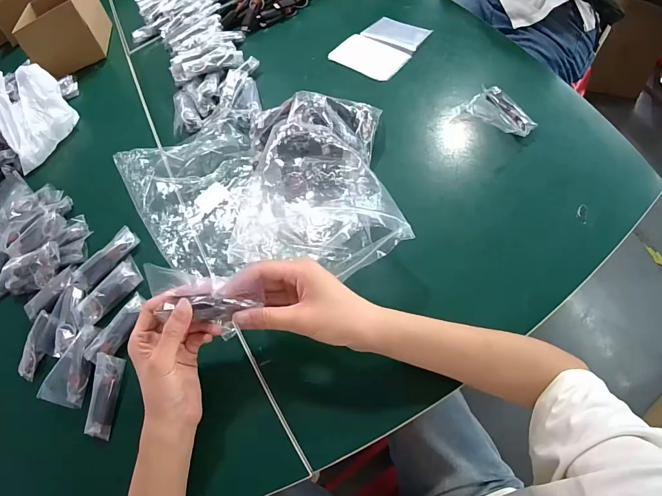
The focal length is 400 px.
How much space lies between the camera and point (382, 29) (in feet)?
1.92

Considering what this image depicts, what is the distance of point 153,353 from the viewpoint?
0.998ft

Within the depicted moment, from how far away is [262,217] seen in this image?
1.507ft

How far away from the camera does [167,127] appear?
0.55m

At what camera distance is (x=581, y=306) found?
3.508ft

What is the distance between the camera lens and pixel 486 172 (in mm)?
450

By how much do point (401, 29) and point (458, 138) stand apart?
244 mm

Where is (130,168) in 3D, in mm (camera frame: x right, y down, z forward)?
(-259, -100, 458)

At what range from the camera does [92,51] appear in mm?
623

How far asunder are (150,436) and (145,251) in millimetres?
240

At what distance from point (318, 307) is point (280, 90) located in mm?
367

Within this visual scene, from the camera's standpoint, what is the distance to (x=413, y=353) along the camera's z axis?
0.31 m

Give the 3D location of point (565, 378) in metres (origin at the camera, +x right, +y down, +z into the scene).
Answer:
(0.213, 0.120, 0.298)

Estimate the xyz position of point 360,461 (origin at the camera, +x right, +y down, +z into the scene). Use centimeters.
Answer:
(10.0, 60.6, 100.4)

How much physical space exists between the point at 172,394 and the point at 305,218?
0.24 metres

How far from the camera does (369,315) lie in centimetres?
31.7

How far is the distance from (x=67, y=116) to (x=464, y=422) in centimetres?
77.3
